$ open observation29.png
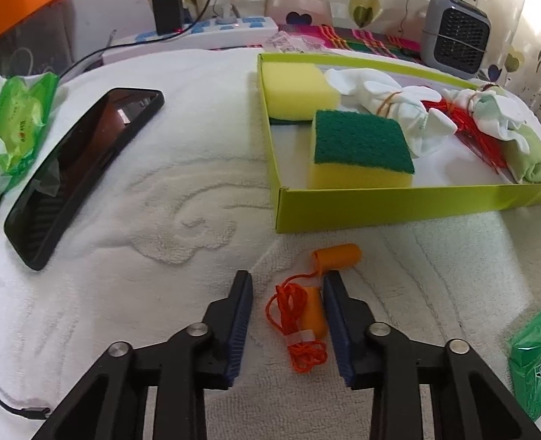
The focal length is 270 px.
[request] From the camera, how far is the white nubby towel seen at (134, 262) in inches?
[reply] 5.1 inches
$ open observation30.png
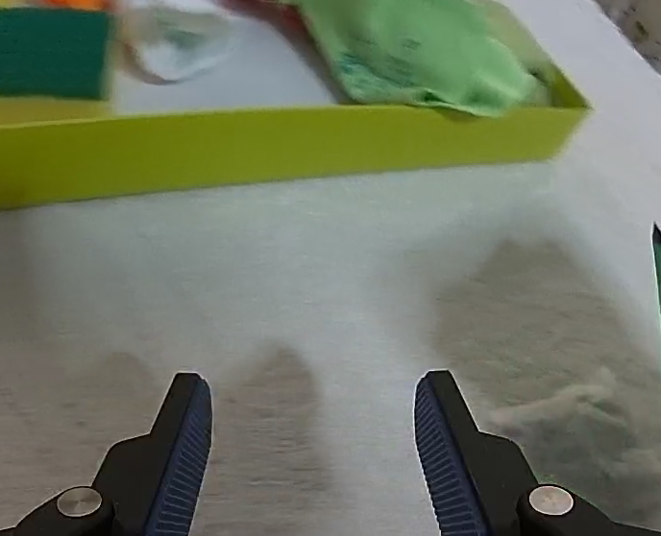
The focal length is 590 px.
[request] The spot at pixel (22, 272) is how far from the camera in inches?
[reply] 5.9 inches
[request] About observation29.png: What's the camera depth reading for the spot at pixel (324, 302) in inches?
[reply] 4.5 inches
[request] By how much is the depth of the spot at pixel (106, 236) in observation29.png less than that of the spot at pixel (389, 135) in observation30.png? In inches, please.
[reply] 2.4 inches
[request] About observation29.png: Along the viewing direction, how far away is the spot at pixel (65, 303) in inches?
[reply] 4.4 inches
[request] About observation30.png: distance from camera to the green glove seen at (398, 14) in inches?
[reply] 7.7 inches
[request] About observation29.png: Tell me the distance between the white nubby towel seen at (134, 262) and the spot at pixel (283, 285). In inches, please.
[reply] 3.1 inches
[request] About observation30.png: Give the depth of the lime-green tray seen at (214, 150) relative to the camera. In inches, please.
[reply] 6.7 inches
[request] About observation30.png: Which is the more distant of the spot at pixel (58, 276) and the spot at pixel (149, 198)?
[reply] The spot at pixel (149, 198)
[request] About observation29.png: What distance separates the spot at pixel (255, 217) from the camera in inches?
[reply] 5.7 inches
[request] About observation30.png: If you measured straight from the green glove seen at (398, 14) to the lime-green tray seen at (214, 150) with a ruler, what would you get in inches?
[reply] 3.3 inches
